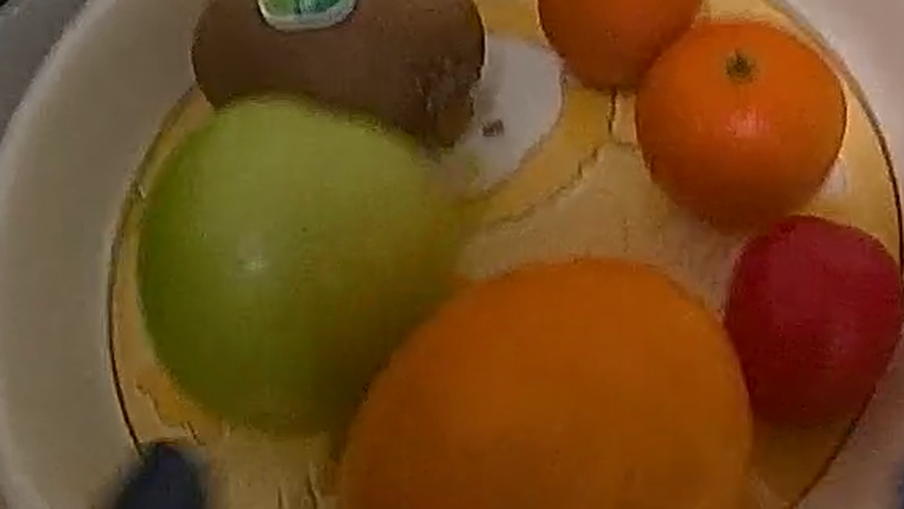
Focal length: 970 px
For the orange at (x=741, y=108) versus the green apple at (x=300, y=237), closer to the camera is the green apple.
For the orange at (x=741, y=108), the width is 3.5 cm.
